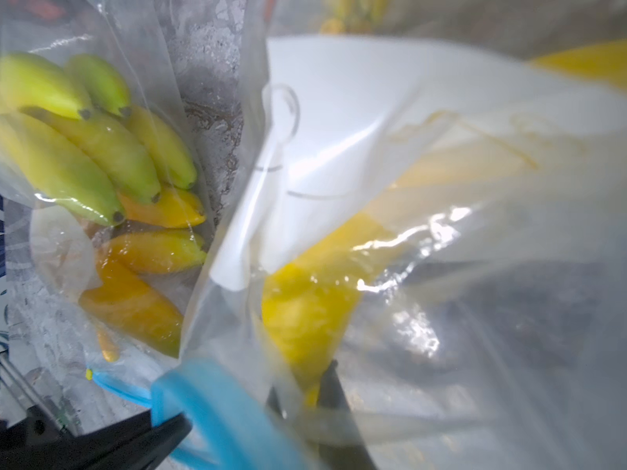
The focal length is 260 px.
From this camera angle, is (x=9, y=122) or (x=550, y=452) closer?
(x=550, y=452)

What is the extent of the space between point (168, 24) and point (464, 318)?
282 millimetres

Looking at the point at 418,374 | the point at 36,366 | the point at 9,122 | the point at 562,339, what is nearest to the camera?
the point at 562,339

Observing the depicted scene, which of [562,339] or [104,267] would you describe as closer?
[562,339]

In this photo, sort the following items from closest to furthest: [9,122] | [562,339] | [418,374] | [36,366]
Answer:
[562,339], [418,374], [9,122], [36,366]

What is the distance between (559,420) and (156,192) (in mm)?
230

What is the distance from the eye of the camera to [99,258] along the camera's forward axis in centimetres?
16.8

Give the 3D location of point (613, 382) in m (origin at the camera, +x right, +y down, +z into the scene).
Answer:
(0.108, 0.050, 0.098)

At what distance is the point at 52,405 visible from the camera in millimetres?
378

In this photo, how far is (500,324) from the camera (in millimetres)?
109

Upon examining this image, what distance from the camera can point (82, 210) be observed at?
0.495 feet

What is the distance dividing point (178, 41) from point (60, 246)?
164 millimetres

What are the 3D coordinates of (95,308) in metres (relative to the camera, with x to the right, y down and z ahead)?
(-0.143, 0.045, 0.171)

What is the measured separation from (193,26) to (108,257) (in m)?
0.17

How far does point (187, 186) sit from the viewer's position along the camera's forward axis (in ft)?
0.61

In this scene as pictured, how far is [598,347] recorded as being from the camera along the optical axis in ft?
0.32

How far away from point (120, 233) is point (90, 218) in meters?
0.03

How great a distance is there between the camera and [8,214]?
1.499 ft

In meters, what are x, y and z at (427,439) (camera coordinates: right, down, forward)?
(0.053, 0.088, 0.124)

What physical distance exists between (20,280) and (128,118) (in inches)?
18.41

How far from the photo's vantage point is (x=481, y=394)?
0.373 feet

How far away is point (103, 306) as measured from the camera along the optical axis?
171 millimetres
